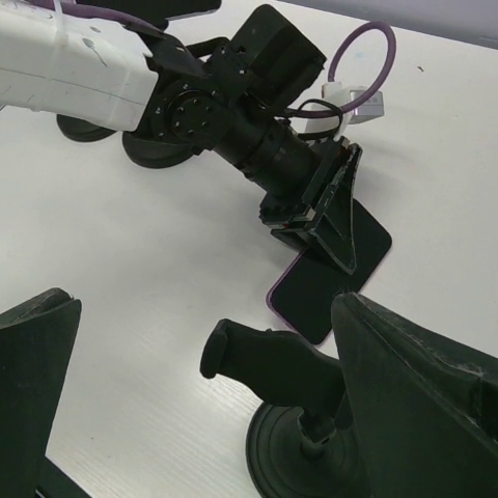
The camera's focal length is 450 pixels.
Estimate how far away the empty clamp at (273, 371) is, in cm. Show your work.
Actual size ~ 3.6 cm
Edges: (263, 399), (289, 331)
Apparent size = sqrt((289 - 263)**2 + (399 - 331)**2) = 73 px
Distance = focal length * actual size / apparent size = 450 * 3.6 / 73 = 22.2 cm
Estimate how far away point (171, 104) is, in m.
0.33
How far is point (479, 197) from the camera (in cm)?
47.8
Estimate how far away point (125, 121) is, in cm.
32.2
